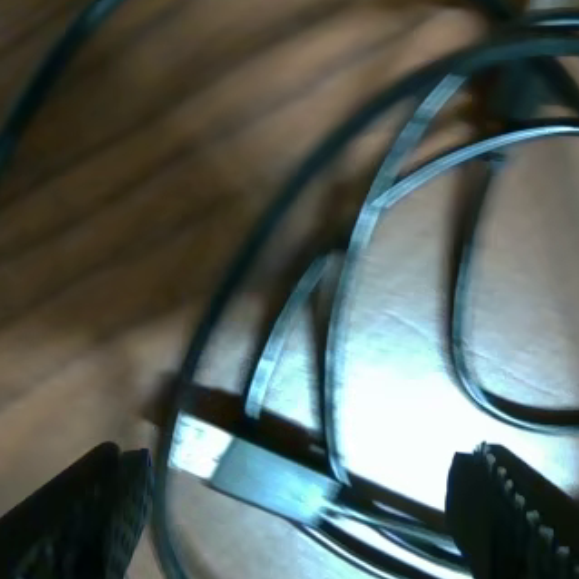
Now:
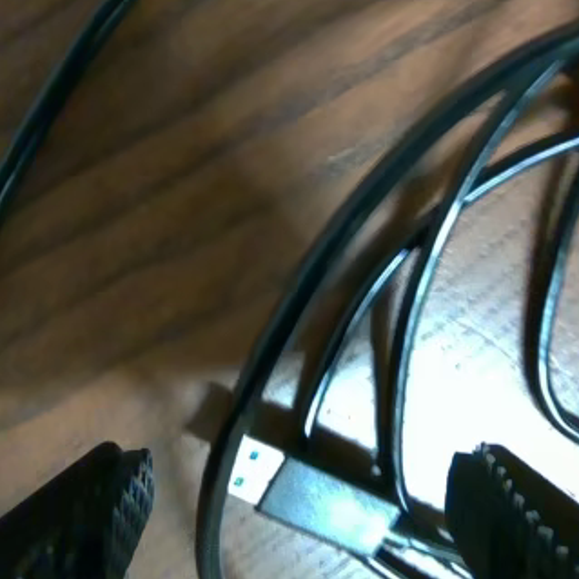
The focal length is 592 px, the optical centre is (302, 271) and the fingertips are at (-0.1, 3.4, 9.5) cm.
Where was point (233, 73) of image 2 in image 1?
[178, 96]
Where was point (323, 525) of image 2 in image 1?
[269, 498]
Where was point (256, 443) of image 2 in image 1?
[202, 422]
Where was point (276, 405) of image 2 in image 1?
[220, 390]
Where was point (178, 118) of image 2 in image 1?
[129, 136]
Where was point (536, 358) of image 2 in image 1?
[453, 343]
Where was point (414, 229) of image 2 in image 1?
[339, 231]
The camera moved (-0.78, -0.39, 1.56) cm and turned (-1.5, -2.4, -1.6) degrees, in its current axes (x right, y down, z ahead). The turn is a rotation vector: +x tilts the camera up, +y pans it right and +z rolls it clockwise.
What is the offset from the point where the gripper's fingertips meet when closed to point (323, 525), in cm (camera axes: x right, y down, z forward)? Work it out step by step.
Same point in image 1: (269, 498)
Lens distortion: small
Without the rotation = (269, 498) rotated by (1.5, 2.4, 1.6) degrees = (288, 479)
Shift in y = 479 - 525 = -46 px
Pixels from centre = 479 - 271 = 208 px
Depth = (focal length * move down - pixels from centre * move ahead) / shift = (592 * (-0.39) - 208 * 1.56) / (-46) = (-230.88 - 324.48) / (-46) = -555.36 / (-46) = 12.1 cm
Right of the camera = (x - centre x) * depth / focal length = (323 - 302) * 12.1 / 592 = 0.4 cm
Down from the camera = (y - centre y) * depth / focal length = (525 - 271) * 12.1 / 592 = 5.2 cm
From the fingertips = (right, down, depth) - fingertips = (0.4, 5.2, 12.1) - (-0.1, 3.4, 9.5) = (0.5, 1.8, 2.6) cm
Would the fingertips close on that exact spot? no
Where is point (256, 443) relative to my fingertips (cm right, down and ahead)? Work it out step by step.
Same point in image 1: (202, 422)
Lens distortion: small
Without the rotation = (202, 422) rotated by (1.5, 2.4, 1.6) degrees = (224, 402)
Shift in y = 402 - 443 = -41 px
Pixels from centre = 402 - 271 = 131 px
Depth = (focal length * move down - pixels from centre * move ahead) / shift = (592 * (-0.39) - 131 * 1.56) / (-41) = (-230.88 - 204.36) / (-41) = -435.24 / (-41) = 10.6 cm
Right of the camera = (x - centre x) * depth / focal length = (256 - 302) * 10.6 / 592 = -0.8 cm
Down from the camera = (y - centre y) * depth / focal length = (443 - 271) * 10.6 / 592 = 3.1 cm
From the fingertips = (right, down, depth) - fingertips = (-0.8, 3.1, 10.6) - (-0.1, 3.4, 9.5) = (-0.7, -0.3, 1.1) cm
Would the fingertips close on that exact spot? maybe
